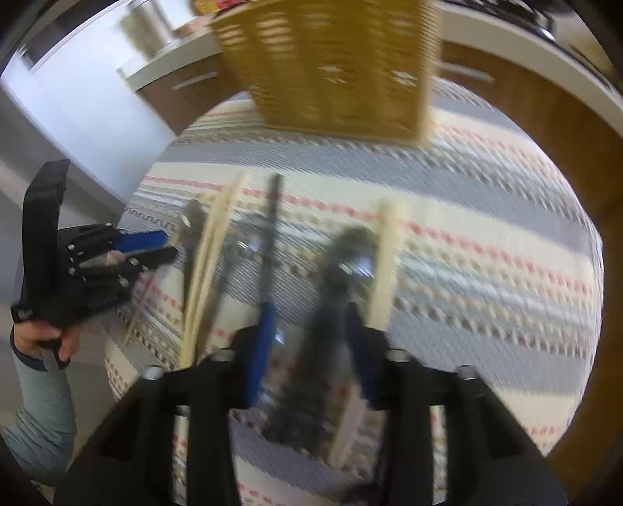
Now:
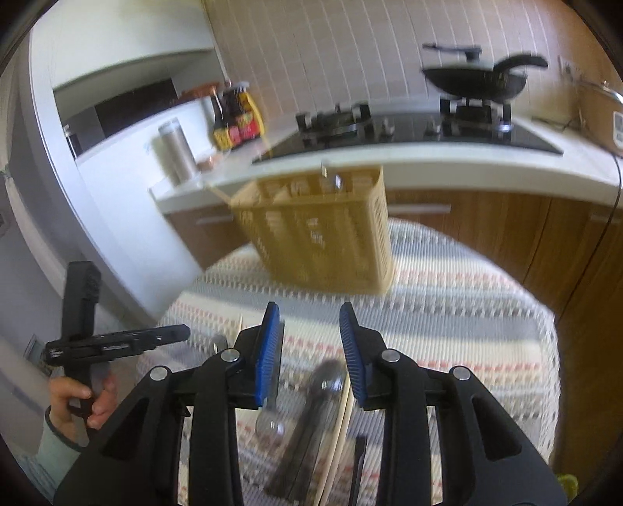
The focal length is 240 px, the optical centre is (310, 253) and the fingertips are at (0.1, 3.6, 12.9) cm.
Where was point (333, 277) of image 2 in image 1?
[353, 117]
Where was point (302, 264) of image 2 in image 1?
[311, 95]
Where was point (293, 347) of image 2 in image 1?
[296, 210]
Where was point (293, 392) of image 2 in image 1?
[297, 278]
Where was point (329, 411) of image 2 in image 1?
[353, 309]
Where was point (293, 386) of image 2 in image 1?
[298, 270]
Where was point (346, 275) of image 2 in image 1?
[373, 118]
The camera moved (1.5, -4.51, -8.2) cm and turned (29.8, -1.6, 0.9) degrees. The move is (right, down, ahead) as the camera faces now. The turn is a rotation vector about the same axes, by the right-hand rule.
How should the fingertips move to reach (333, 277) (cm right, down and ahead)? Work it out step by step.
Match in image 1: (353, 117)
Lens distortion: too large to triangulate
Depth by eye ≈ 29.4 cm
Right of the camera = (x − centre x) × depth ÷ focal length = (333 − 310) × 29.4 ÷ 240 = 2.8 cm
Down from the camera = (y − centre y) × depth ÷ focal length = (277 − 253) × 29.4 ÷ 240 = 2.9 cm
Offset = (right, down, depth) − fingertips = (2.8, 2.9, 29.4) − (0.1, 3.6, 12.9) = (2.7, -0.7, 16.5) cm
Would closing now pinch that exact spot? no
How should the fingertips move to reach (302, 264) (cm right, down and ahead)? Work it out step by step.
Match in image 1: (311, 95)
Lens distortion: too large to triangulate
Depth by eye ≈ 30.0 cm
Right of the camera = (x − centre x) × depth ÷ focal length = (302 − 310) × 30.0 ÷ 240 = -1.0 cm
Down from the camera = (y − centre y) × depth ÷ focal length = (264 − 253) × 30.0 ÷ 240 = 1.4 cm
Offset = (right, down, depth) − fingertips = (-1.0, 1.4, 30.0) − (0.1, 3.6, 12.9) = (-1.1, -2.2, 17.1) cm
Would closing now pinch that exact spot? no
